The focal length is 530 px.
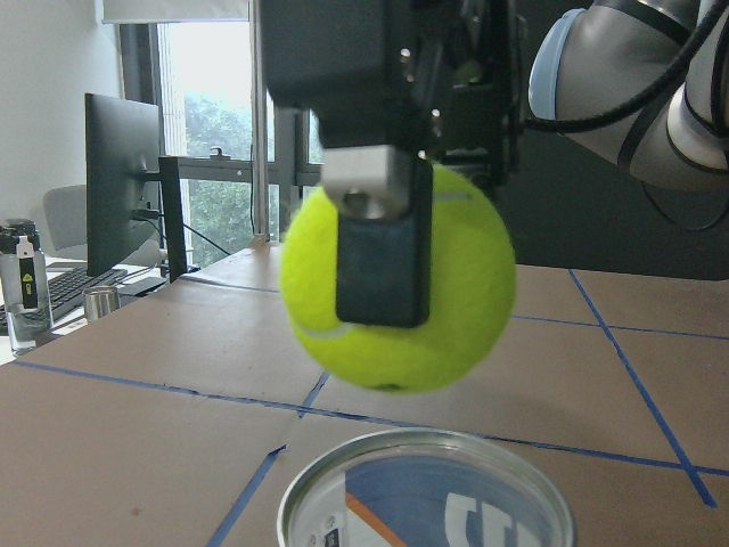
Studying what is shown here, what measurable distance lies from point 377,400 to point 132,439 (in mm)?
266

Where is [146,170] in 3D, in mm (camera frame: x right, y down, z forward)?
(-488, -237, 1184)

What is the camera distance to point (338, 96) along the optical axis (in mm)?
151

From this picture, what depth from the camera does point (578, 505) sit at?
45.9cm

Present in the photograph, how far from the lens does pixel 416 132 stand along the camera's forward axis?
0.165 meters

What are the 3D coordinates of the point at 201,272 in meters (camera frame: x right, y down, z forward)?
(-0.347, -0.008, 1.123)

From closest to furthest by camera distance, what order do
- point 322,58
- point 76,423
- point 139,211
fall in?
point 322,58 < point 76,423 < point 139,211

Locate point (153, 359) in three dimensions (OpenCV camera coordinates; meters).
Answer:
(-0.285, 0.111, 0.712)

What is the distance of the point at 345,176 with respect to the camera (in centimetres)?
16.7

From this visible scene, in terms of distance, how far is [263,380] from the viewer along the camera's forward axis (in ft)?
2.181

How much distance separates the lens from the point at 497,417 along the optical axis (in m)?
0.599

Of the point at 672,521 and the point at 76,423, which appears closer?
the point at 672,521

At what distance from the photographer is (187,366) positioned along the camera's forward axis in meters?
0.697

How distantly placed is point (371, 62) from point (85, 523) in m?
0.435

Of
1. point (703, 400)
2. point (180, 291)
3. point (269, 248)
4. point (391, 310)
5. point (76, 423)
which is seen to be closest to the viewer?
point (391, 310)

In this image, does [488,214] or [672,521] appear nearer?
[488,214]

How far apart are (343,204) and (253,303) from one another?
804mm

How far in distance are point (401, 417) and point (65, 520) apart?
0.330 metres

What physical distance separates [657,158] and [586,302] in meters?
0.725

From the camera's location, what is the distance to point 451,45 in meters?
0.172

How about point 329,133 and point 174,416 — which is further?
point 174,416

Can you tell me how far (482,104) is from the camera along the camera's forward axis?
0.231 metres

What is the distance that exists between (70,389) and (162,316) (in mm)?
257
